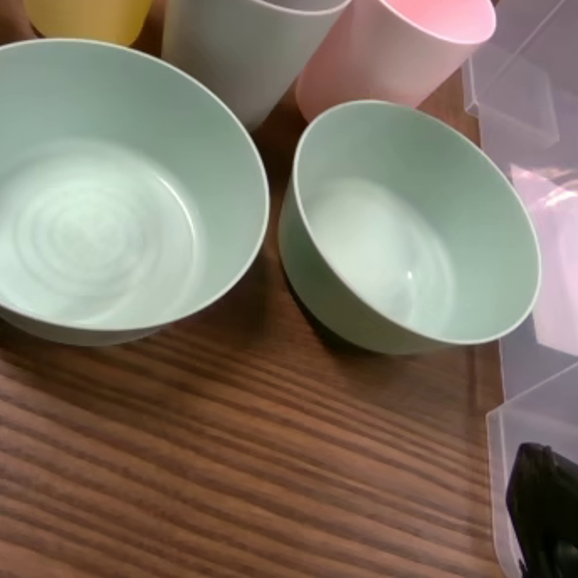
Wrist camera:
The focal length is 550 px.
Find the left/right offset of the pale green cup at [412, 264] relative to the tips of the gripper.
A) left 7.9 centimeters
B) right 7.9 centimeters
B
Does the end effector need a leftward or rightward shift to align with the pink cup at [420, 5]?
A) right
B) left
A
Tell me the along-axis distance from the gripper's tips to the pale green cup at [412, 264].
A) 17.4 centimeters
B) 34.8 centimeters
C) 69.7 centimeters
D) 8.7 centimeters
A
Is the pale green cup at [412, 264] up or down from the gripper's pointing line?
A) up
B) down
B
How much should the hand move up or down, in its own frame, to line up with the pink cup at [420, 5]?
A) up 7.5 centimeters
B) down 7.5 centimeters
A
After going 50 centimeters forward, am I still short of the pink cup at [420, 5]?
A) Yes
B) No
B
